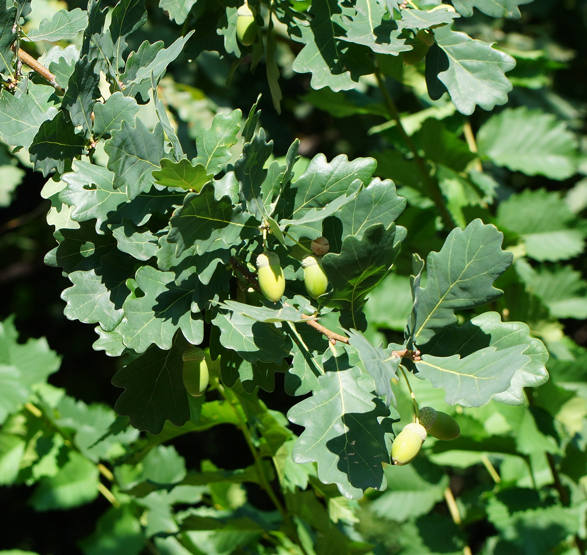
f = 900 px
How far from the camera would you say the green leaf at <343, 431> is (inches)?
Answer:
Depth: 19.4 inches.
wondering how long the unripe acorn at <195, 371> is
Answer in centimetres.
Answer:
Probably 2.9 centimetres.
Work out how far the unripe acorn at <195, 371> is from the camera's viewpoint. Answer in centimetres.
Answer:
Approximately 52.6 centimetres.
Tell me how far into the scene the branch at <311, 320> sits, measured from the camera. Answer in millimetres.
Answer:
I'd estimate 502 millimetres.
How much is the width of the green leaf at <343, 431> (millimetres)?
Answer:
I'd say 51 millimetres.
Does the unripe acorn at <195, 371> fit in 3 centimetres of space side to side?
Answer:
yes
